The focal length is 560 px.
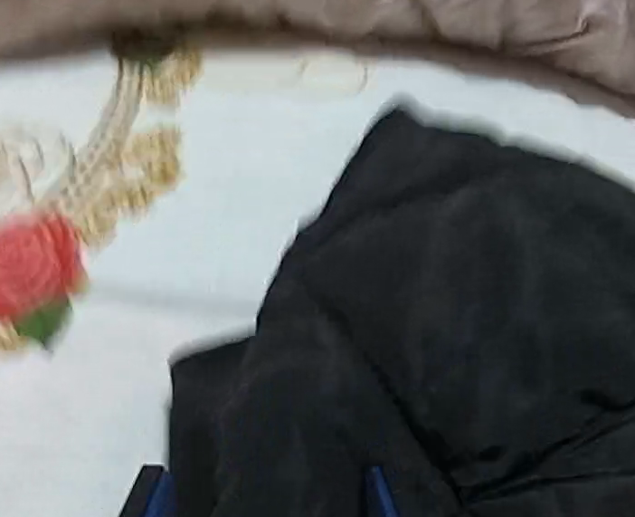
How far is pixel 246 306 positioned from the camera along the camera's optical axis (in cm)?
23.8

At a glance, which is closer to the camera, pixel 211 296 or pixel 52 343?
pixel 52 343

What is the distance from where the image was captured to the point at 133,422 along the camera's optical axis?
193 millimetres

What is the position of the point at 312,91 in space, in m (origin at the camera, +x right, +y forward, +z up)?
(-0.002, 0.360, 0.111)

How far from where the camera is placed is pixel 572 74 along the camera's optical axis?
475mm

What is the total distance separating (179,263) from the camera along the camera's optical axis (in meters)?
0.248

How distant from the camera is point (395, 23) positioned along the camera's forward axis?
0.406 metres

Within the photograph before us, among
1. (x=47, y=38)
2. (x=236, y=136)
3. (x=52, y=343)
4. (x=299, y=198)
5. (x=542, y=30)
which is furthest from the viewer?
(x=542, y=30)

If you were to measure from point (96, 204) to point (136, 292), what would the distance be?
0.205ft

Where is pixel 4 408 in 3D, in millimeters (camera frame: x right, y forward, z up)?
(-121, 186, -56)

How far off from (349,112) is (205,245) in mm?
147

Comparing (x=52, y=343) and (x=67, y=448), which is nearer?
(x=67, y=448)

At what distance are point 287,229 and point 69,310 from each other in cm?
11.0

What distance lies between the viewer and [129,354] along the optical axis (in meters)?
0.213

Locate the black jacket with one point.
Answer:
(594,438)

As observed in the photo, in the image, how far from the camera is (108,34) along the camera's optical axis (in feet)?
1.260

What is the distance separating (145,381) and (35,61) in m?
0.279

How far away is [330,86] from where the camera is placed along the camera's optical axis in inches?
14.53
